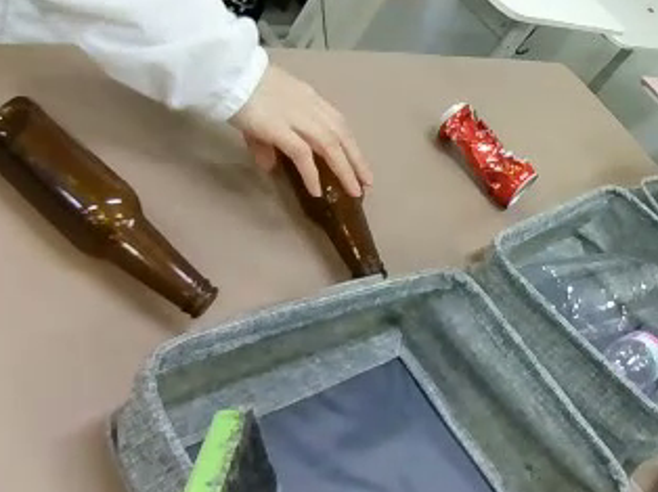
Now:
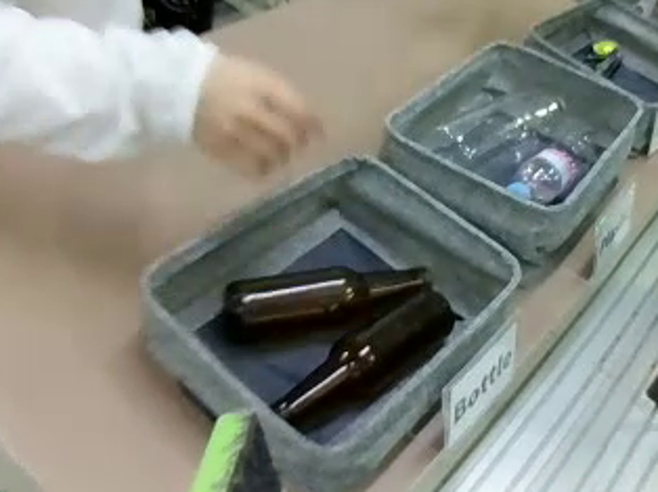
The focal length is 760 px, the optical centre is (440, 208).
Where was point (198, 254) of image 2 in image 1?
[233, 344]
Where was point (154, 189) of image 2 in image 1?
[173, 216]
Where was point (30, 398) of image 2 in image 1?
out of view
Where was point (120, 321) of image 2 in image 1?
[79, 390]
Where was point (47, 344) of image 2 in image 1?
out of view
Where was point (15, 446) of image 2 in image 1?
out of view
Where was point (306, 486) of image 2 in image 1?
out of view
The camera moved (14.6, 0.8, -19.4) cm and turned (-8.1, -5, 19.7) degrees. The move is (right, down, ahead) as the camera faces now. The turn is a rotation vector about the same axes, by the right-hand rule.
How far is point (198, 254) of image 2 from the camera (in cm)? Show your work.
In image 1: (233, 344)
Lens distortion: too large to triangulate
Depth ≈ 62.7 cm
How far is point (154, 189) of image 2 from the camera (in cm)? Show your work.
In image 1: (173, 216)
Lens distortion: too large to triangulate
Depth ≈ 75.3 cm
